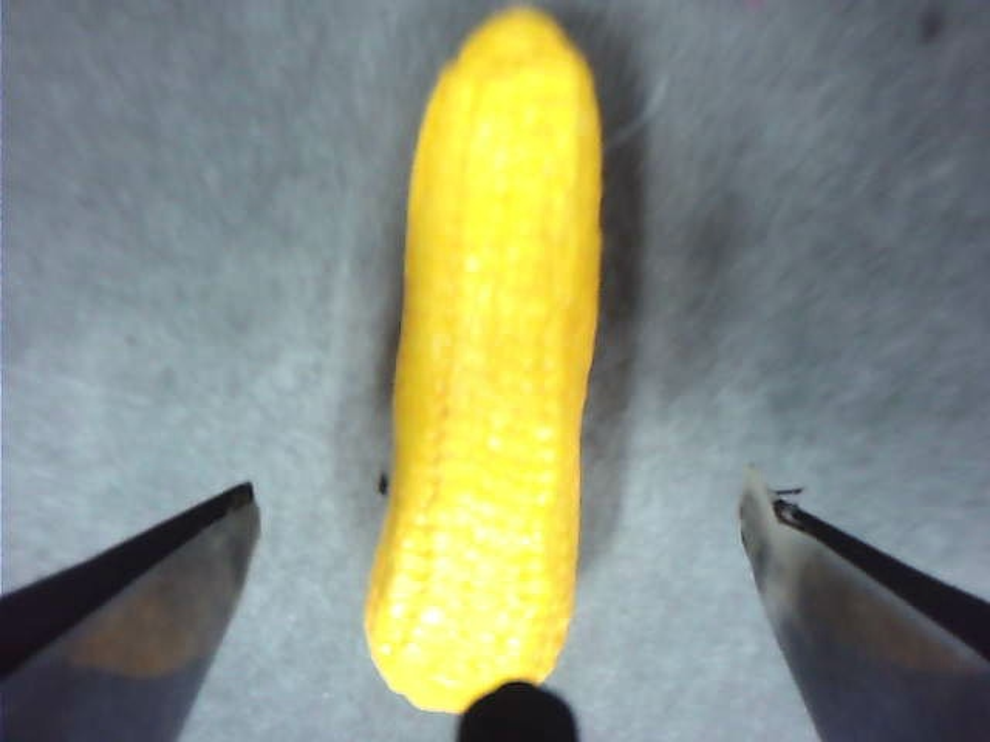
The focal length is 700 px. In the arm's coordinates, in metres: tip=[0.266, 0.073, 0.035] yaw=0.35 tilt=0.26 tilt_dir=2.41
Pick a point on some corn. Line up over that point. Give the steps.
Corn: at (488, 387)
Going straight down, the gripper lands at: (506, 503)
Gap right in the image: about -0.003 m
Gap up in the image: about 0.023 m
Image right, in the arm's axes = (cos(yaw), sin(yaw)) = (cos(0.35), sin(0.35)) = (0.939, 0.343)
Image up, in the arm's axes = (-sin(yaw), cos(yaw)) = (-0.343, 0.939)
Move = gap right * image right + gap up * image up = -0.003 * (0.939, 0.343) + 0.023 * (-0.343, 0.939) = (-0.011, 0.021) m
New position = tip + move = (0.266, 0.073) + (-0.011, 0.021) = (0.255, 0.094) m
Distance to move = sqrt((-0.011)^2 + 0.021^2) = 0.024 m
Already lined up (within 0.02 m)? 0.024 >= 0.02, so no
